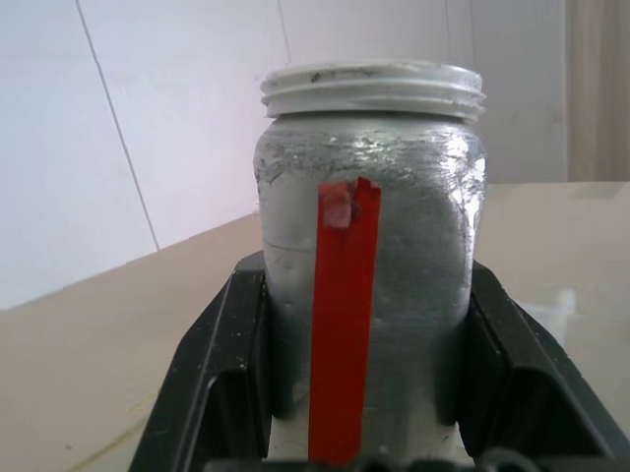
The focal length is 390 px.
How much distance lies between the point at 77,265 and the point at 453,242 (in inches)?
24.78

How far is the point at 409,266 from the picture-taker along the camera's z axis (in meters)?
0.061

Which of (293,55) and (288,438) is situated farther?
(293,55)

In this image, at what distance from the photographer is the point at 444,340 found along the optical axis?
0.216 feet

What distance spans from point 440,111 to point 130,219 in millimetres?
648

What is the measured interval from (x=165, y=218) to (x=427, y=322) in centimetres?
66.7

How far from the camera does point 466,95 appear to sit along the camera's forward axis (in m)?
0.063

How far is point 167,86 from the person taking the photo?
2.172ft

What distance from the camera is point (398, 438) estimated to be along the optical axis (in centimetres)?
6.8

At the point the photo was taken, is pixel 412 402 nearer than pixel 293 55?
Yes

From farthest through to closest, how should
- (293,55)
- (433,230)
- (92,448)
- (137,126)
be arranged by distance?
1. (293,55)
2. (137,126)
3. (92,448)
4. (433,230)

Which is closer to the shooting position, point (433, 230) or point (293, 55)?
point (433, 230)

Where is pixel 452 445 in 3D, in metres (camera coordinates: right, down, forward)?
(0.027, 0.042, 0.077)

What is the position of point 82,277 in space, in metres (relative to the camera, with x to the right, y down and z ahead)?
(-0.350, 0.060, 0.570)

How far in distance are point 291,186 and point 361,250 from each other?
1.6 centimetres

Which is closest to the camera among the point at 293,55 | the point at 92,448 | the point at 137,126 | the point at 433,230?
the point at 433,230

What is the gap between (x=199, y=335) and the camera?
0.209ft

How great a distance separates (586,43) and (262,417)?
4.022 ft

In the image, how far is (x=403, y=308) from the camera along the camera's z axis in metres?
0.062

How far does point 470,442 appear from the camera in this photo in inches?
2.67

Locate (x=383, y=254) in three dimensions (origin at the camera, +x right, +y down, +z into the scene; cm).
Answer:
(1.0, 0.3, 6.1)

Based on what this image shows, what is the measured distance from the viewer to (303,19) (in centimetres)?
80.6

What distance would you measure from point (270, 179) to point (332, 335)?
0.028m
